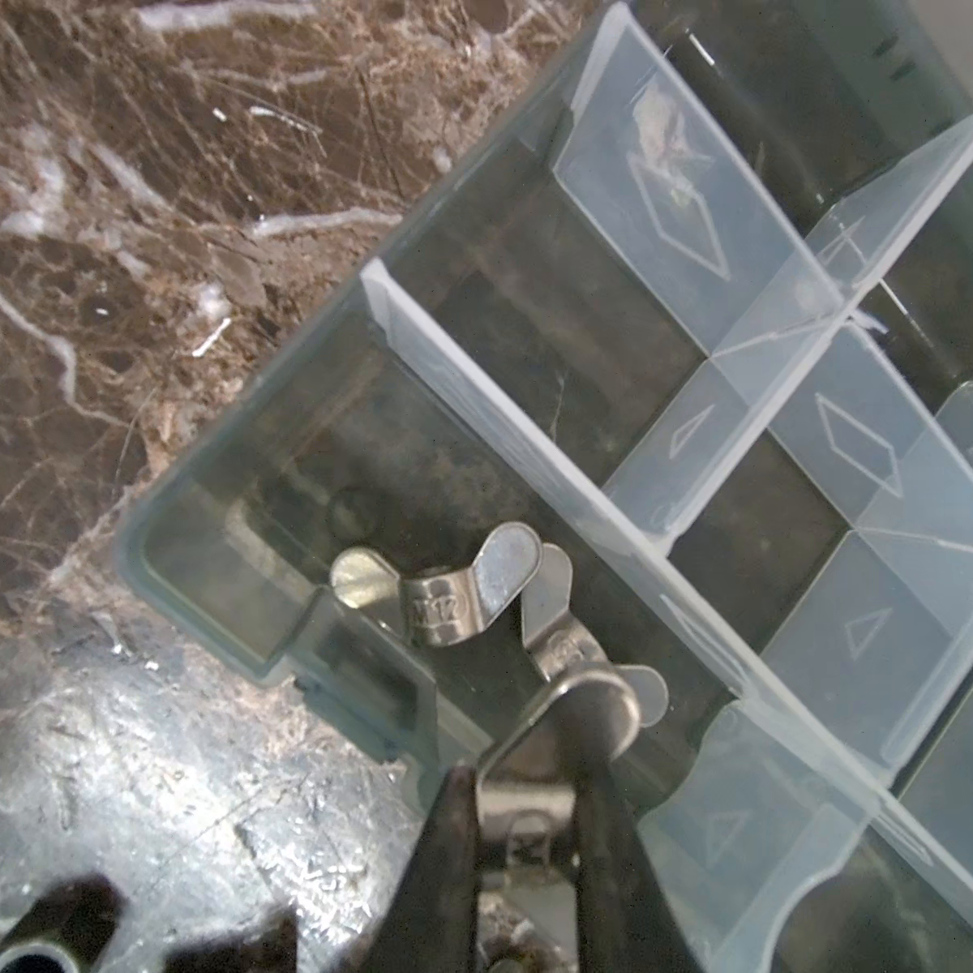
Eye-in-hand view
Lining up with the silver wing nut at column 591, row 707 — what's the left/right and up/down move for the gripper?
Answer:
The move is 0.010 m to the right and 0.018 m up.
